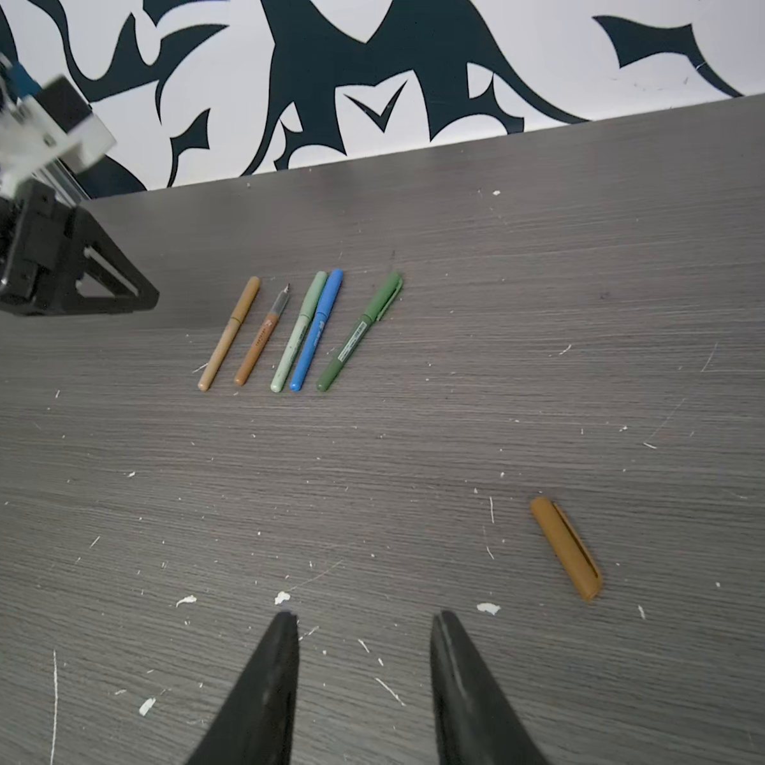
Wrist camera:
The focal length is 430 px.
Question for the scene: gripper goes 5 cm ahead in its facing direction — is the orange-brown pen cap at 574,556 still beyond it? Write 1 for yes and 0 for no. 1
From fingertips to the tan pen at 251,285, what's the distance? The tan pen at 251,285 is 43.8 cm away.
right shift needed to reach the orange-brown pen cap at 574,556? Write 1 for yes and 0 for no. 1
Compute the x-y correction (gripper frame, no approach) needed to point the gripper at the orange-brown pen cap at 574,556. It's 12.4 cm to the right and 10.8 cm down in the gripper's frame.
